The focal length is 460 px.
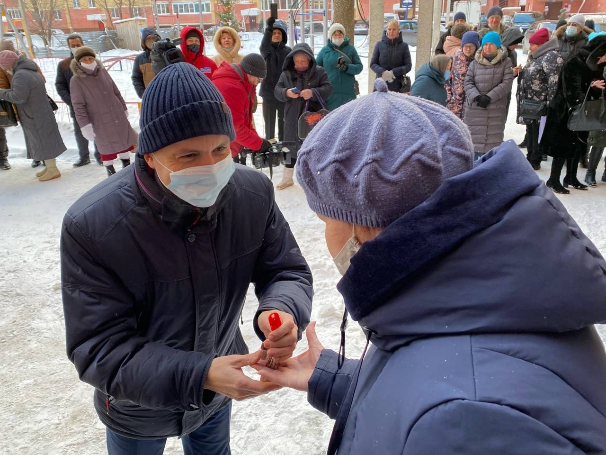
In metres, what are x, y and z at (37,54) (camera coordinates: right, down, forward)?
(-13.20, -8.59, 22.64)

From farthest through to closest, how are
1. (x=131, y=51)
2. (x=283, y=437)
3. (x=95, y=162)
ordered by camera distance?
(x=131, y=51), (x=95, y=162), (x=283, y=437)

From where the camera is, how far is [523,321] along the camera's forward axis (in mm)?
699

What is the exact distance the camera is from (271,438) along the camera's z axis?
2586mm

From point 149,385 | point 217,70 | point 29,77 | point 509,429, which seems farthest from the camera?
point 29,77

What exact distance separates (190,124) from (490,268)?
1.06 meters

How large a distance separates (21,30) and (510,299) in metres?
36.9

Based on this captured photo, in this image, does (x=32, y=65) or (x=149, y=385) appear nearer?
(x=149, y=385)

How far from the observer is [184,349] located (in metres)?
1.57

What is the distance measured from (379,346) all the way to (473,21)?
24589 millimetres

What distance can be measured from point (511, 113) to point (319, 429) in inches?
374

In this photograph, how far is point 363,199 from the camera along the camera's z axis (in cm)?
87

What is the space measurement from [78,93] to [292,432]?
533 centimetres

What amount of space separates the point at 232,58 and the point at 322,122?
5.16 metres

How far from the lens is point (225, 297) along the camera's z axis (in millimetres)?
1646

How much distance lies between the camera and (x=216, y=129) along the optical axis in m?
1.53

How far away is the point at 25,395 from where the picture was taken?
9.84 feet

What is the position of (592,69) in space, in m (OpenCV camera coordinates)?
(3.39, -1.85, 5.34)

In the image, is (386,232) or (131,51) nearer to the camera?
(386,232)

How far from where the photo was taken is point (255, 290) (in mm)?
1859

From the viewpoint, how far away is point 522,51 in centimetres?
1902

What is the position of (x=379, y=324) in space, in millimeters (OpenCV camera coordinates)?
(138, 176, 824)
